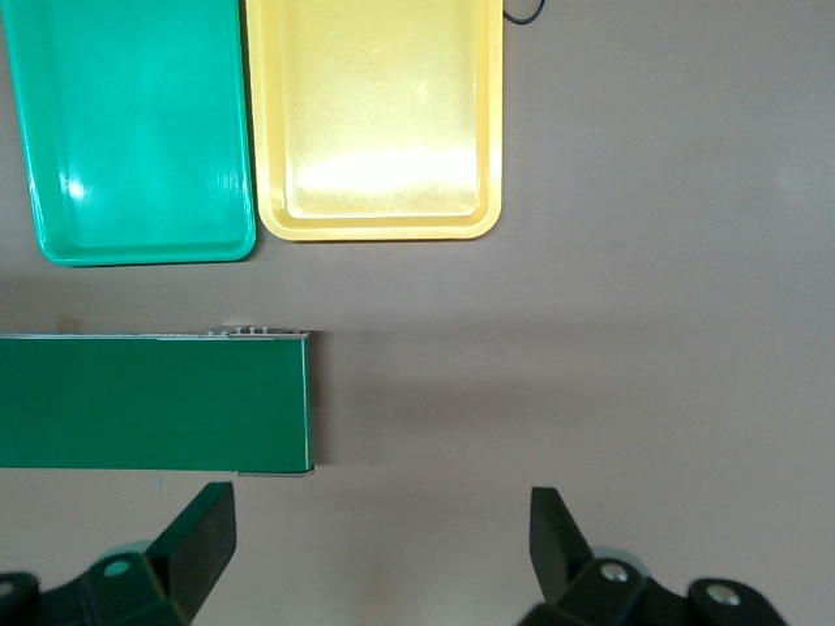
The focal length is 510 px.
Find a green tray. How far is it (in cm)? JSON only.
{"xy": [128, 85], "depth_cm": 56.1}
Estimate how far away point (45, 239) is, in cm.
56.9
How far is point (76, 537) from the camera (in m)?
0.651
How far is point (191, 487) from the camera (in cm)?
63.4
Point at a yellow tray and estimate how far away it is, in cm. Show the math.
Pixel: (379, 91)
Edges: (253, 120), (500, 120)
Apparent size = 500 - 253 = 247 px
Physical size ≈ 26.2 cm
Distance from the camera = focal length × physical size / apparent size = 510 × 26.2 / 247 = 54.1 cm
